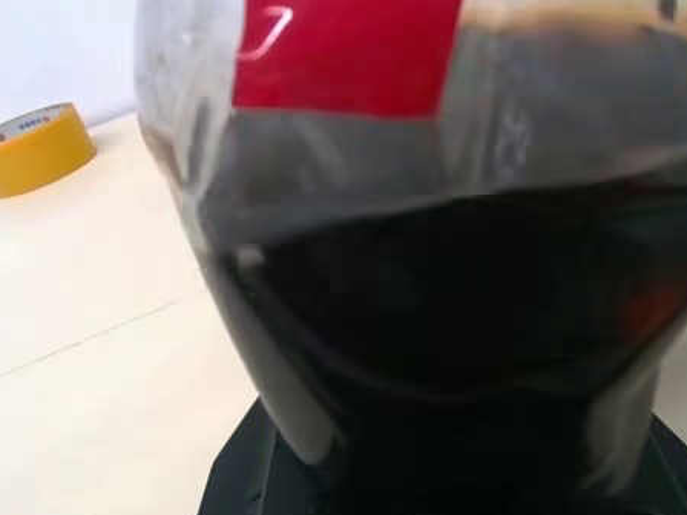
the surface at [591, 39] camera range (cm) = 13
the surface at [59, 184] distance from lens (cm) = 45
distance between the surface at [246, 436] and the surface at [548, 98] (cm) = 7
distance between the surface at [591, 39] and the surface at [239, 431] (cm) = 11
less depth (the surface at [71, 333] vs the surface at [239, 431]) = surface at [239, 431]
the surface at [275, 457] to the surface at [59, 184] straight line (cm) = 43
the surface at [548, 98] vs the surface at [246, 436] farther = surface at [548, 98]
